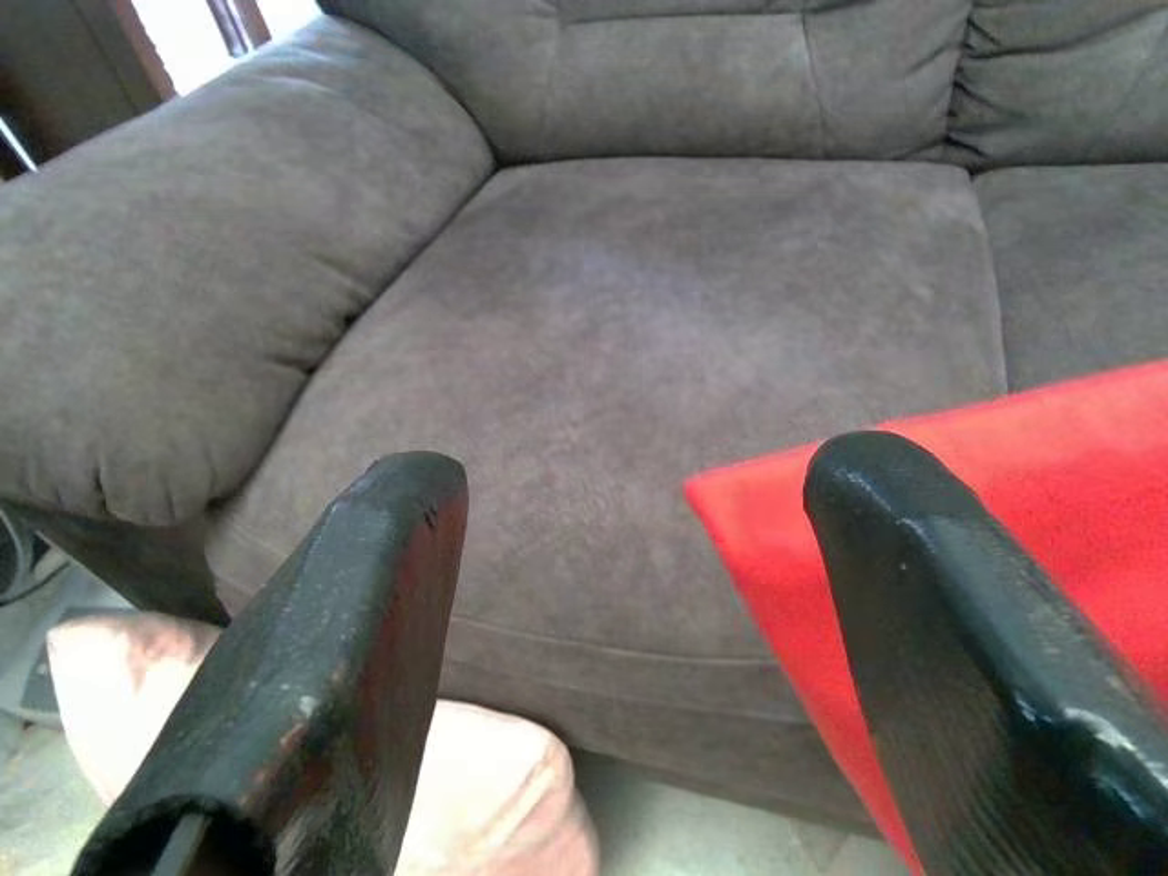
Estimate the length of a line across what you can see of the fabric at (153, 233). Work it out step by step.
True size ≈ 24.9 cm
Edges: (59, 158), (316, 365)
Apparent size = √((316 − 59)² + (365 − 158)²) = 330 px
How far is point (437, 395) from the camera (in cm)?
49.9
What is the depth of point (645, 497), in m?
0.428
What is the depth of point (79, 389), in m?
0.428
